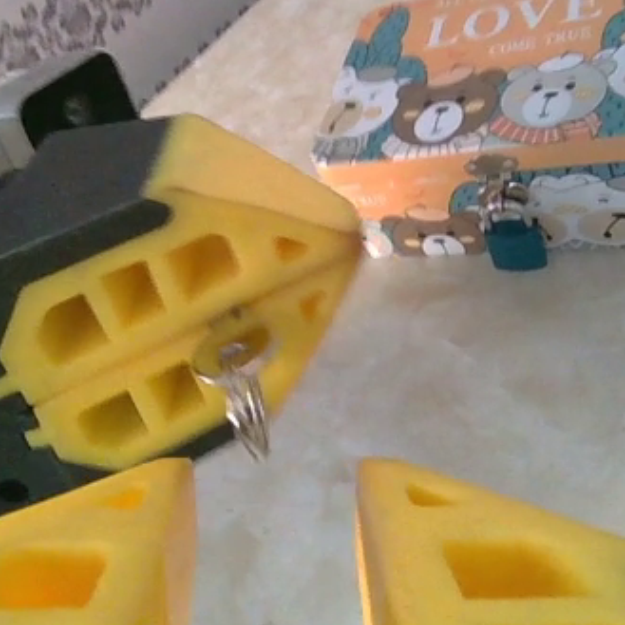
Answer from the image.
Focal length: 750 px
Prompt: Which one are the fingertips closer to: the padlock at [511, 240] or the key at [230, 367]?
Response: The key.

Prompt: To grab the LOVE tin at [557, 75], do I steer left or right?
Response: Right.

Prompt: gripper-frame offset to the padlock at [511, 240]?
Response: Right: 11.0 cm, down: 8.7 cm, forward: 23.2 cm.

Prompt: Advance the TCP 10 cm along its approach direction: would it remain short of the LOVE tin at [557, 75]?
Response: Yes.

